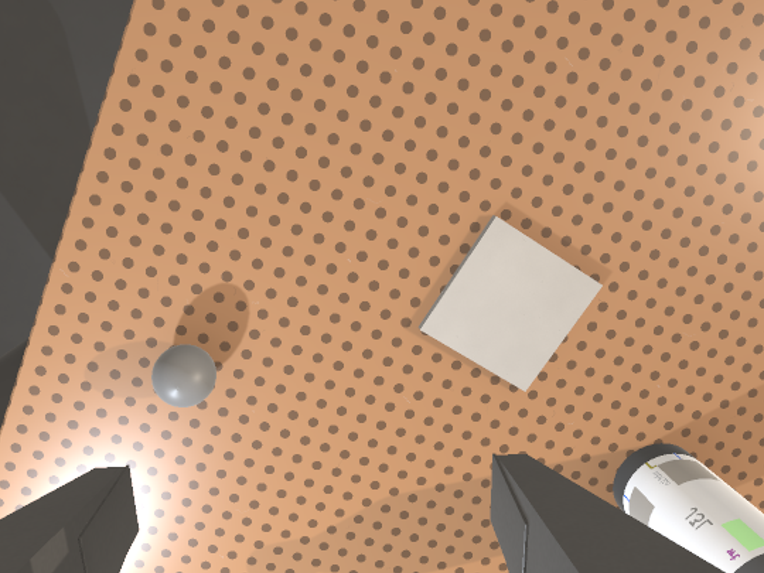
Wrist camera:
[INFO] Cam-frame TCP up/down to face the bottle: down
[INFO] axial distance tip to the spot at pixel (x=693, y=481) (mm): 221
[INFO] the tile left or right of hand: right
